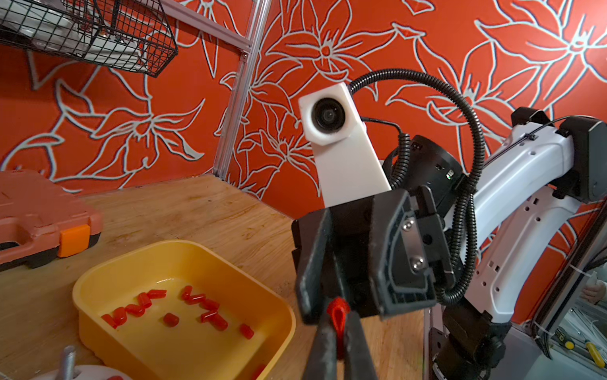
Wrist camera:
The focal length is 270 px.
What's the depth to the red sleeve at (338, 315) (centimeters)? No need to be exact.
Somewhere near 9 cm.

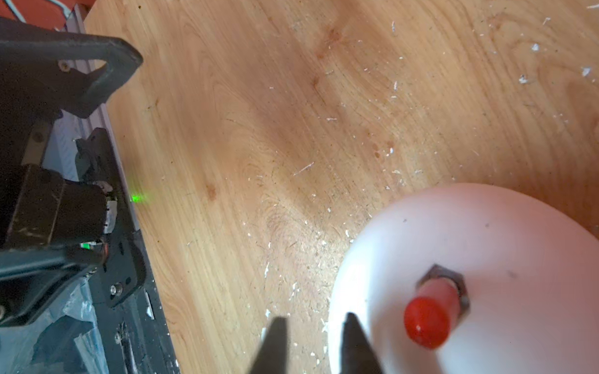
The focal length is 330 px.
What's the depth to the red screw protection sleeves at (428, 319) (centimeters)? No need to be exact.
Somewhere near 8 cm.

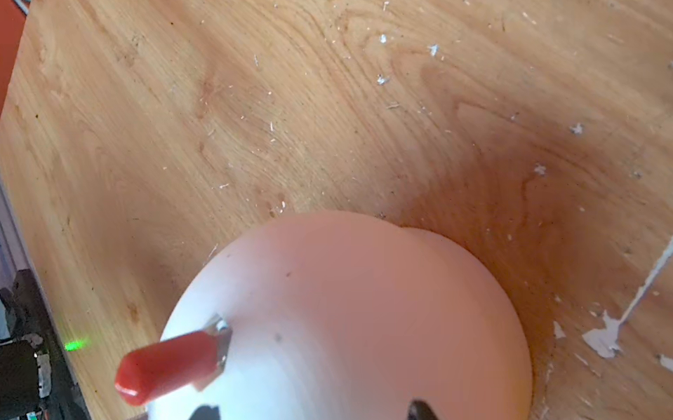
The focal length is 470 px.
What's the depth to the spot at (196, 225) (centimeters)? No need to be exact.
Somewhere near 31 cm.

